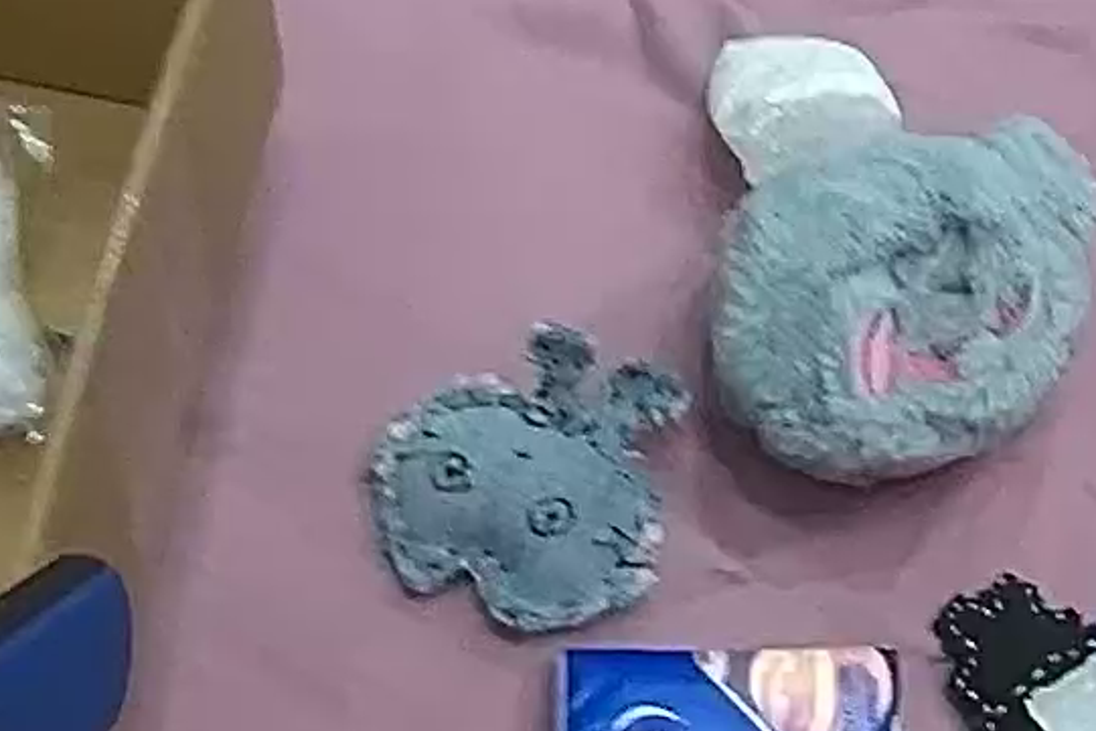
- What sign is the fluffy grey plush's horizontal offset from centre if rightward counts as positive, negative or positive?
- positive
- Calling sorted(objects, key=lambda o: o.y) on pixel coordinates with y pointing down, which is first, the fluffy grey plush or the flat grey felt creature?
- the fluffy grey plush
- Tallying items from right to left across the image, does the flat grey felt creature get tallied before the fluffy grey plush?
- no
- Which side edge, left or right, could the cardboard box seen at (157, 154) reach with the shorter sideways trip?
- left
- Which side edge of the frame is the cardboard box seen at (157, 154) closest to: left or right?
- left
